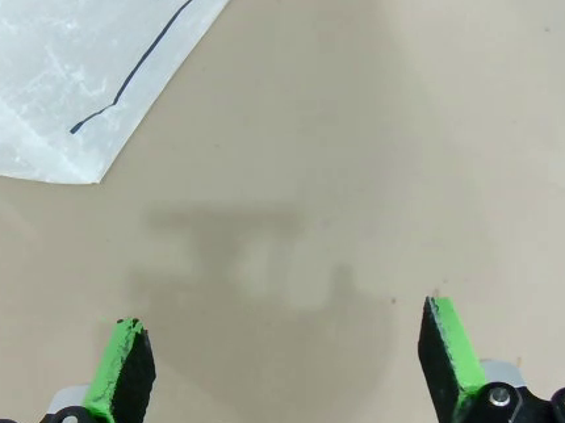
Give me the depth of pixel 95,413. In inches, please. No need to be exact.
4in.
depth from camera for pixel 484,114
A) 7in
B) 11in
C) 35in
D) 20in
B) 11in
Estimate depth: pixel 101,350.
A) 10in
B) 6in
A) 10in
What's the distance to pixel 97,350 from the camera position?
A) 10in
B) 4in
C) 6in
A) 10in
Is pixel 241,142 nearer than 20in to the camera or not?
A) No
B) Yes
B) Yes
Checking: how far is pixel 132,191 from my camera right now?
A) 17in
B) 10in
B) 10in
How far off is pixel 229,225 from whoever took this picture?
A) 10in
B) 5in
A) 10in
